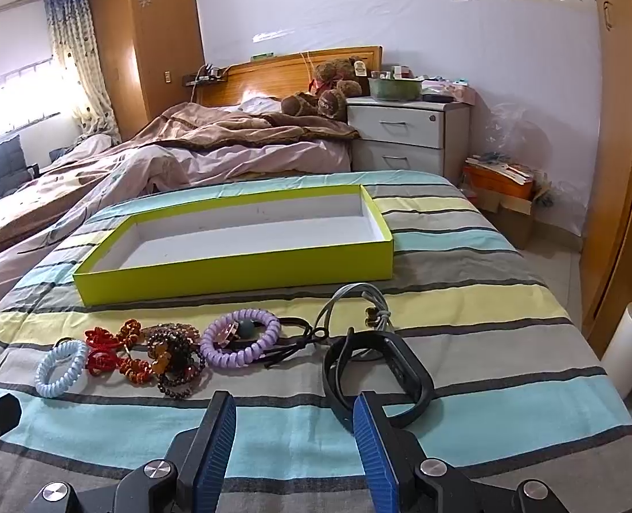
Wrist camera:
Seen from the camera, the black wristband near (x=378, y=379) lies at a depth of 18.9 centimeters.
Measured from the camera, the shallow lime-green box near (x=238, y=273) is 26.6 centimeters away.
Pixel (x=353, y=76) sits 147.3 centimeters from the camera.
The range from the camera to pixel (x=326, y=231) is 36.6 centimeters.
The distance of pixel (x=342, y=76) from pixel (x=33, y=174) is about 217.8 centimeters.
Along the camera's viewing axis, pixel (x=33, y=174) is 190.5 centimeters out.
